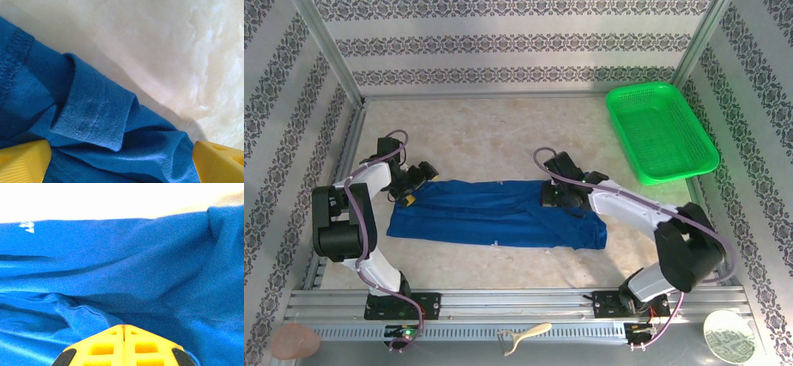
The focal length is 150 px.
Question: What's the distance to the cloth at (x=114, y=270) from the camera position? No need to be exact. Tell me briefly.
Answer: 14 centimeters or so.

Question: Depth-wise, pixel (x=4, y=331) or pixel (x=238, y=299): which comes first? Tell me briefly.
Answer: Pixel (x=238, y=299), it seems.

Question: what depth is pixel (x=108, y=249) at
No need to be exact. Tell me briefly.
Answer: Approximately 14 centimeters.

Question: Is the gap between the camera and pixel (x=10, y=267) smaller than 9 centimeters?
Answer: no

Question: How far does the camera sit from pixel (x=210, y=240)? No need to be exact. Tell me briefly.
Answer: 11 centimeters.

